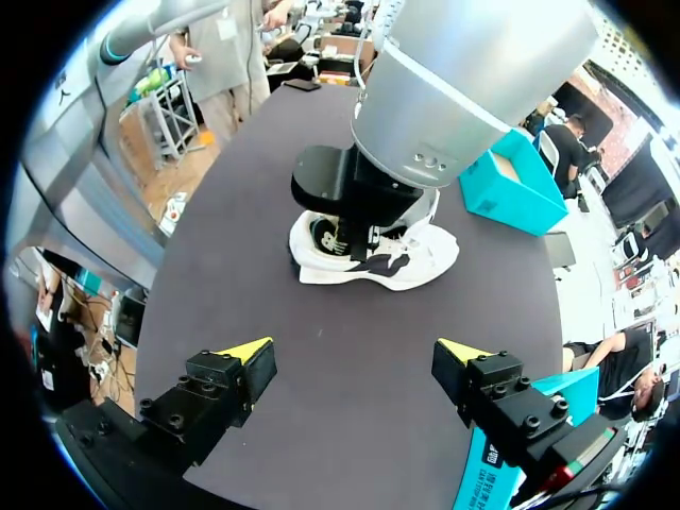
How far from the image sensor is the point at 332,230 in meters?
0.315

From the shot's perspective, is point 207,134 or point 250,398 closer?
point 250,398

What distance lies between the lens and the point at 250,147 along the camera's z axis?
47.8cm

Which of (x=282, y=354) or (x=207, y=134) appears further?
(x=207, y=134)

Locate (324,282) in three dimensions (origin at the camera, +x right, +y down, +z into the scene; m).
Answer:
(-0.049, 0.033, 0.354)

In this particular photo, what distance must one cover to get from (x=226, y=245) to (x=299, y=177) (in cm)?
25.8

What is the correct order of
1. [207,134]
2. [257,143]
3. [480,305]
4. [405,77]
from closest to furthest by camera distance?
1. [405,77]
2. [480,305]
3. [257,143]
4. [207,134]

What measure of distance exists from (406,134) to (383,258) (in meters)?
0.215

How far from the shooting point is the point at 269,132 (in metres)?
0.512

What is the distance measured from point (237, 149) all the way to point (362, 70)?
2.251m

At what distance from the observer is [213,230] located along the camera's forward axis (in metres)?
0.370

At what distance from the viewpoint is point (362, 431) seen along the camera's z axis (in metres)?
0.271

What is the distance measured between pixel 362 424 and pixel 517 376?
0.990ft

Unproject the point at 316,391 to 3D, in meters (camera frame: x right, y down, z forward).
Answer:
(-0.059, 0.194, 0.290)

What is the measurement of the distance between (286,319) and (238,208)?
0.244 meters

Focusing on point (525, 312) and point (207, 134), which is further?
point (207, 134)

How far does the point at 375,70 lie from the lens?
0.099 meters

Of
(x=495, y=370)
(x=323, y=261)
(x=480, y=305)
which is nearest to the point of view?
(x=495, y=370)

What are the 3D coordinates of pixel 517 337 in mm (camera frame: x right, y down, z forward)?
(352, 164, 371)

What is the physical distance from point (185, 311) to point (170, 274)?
8.6 centimetres

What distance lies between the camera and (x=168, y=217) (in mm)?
755

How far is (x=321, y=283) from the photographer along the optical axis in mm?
362

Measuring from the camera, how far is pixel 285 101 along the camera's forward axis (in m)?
0.600
